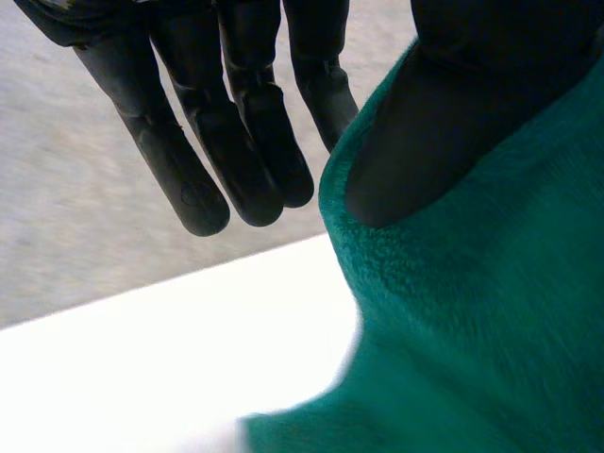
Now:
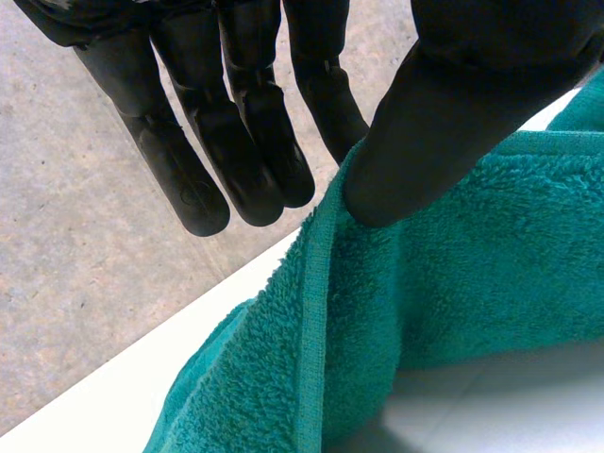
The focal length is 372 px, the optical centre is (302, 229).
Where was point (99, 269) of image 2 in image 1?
[62, 207]
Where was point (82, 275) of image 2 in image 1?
[38, 207]
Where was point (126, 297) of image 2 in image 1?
[82, 252]
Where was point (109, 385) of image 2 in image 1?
[17, 353]
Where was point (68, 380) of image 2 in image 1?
out of view
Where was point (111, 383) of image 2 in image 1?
[22, 351]
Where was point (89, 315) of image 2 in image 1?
[27, 258]
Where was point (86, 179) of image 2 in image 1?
[86, 99]
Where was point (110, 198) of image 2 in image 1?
[106, 131]
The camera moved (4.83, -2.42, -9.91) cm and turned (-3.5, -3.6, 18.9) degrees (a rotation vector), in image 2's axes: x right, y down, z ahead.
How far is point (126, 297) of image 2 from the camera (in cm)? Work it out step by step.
In image 1: (82, 252)
Lens distortion: small
Corrected for the turn = (82, 252) rotated by (3.5, 3.6, -18.9) degrees = (128, 293)
Disparity in y = 293 - 297 = -4 px, too small to triangulate
Estimated depth ≈ 62.4 cm
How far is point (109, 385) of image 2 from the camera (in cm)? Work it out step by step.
In image 1: (17, 353)
Lens distortion: small
Corrected for the turn = (17, 353) rotated by (3.5, 3.6, -18.9) degrees = (106, 400)
Disparity in y = 400 - 385 = 15 px
Pixels from centre = 400 - 229 = 171 px
Depth = (focal length × move down - pixels from centre × move ahead) / disparity = (372 × (-2.42) - 171 × (-9.91)) / 15 = (-900.24 - (-1694.61)) / 15 = 794.37 / 15 = 53.0 cm
